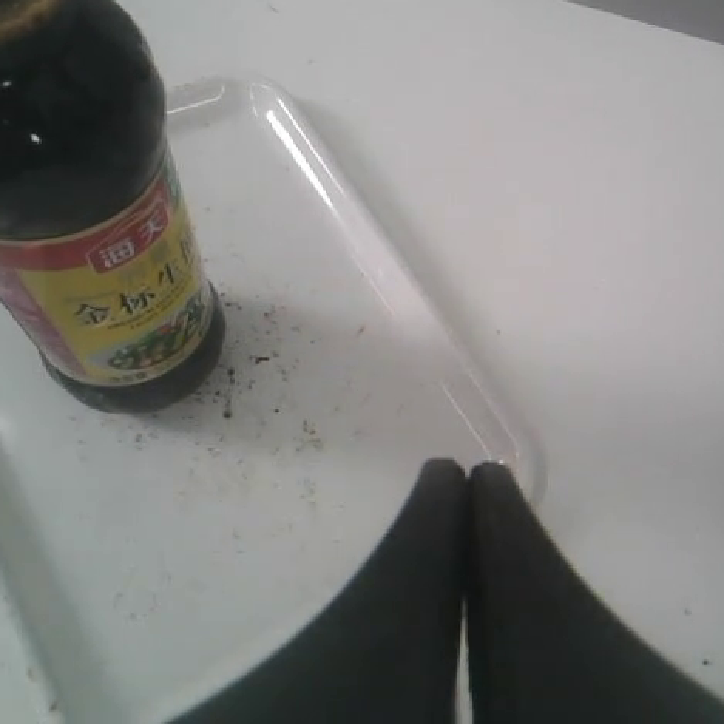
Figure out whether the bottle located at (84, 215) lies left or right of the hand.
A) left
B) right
A
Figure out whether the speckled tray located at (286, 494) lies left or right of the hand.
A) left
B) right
A
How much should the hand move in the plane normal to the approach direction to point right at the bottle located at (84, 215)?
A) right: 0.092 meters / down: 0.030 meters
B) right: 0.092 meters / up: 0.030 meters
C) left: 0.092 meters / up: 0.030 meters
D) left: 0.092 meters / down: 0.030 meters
C
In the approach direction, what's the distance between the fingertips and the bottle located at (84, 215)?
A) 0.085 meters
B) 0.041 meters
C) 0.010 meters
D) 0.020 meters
A
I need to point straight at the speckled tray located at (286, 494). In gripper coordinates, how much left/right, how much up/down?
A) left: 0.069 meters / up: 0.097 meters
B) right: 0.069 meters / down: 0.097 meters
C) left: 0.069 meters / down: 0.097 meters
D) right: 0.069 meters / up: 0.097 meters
C
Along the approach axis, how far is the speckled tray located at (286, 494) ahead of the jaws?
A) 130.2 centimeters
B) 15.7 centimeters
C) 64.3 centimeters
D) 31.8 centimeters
B
